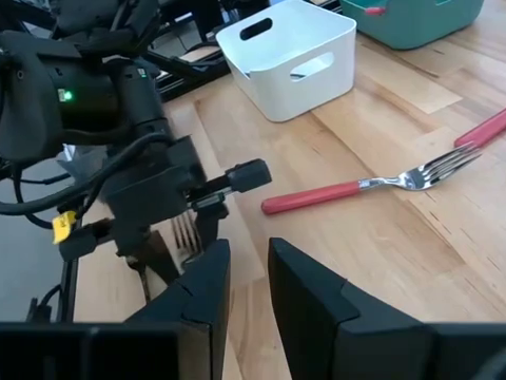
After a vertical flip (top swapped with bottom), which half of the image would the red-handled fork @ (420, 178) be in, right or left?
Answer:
Right
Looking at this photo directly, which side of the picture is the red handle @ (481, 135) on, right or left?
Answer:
Right
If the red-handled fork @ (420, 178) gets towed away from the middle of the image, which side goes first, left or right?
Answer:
Right
